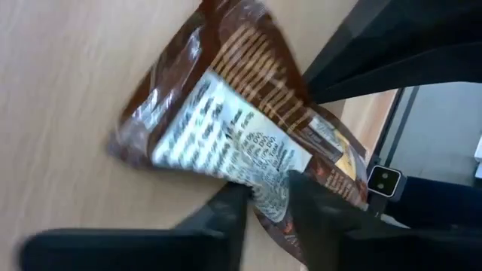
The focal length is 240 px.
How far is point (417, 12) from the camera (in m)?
0.078
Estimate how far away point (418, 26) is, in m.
0.080
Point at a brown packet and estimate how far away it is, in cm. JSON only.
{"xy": [221, 120], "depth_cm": 9.5}
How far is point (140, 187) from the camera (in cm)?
23.4
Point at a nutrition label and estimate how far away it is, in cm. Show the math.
Location: (221, 141)
Edges: (177, 115), (289, 169)
Span in pixels = sqrt((289 - 177)^2 + (169 - 115)^2) = 124 px
Real span: about 5.2 cm
Depth = focal length * real span / span in pixels = 240 * 5.2 / 124 = 10.1 cm
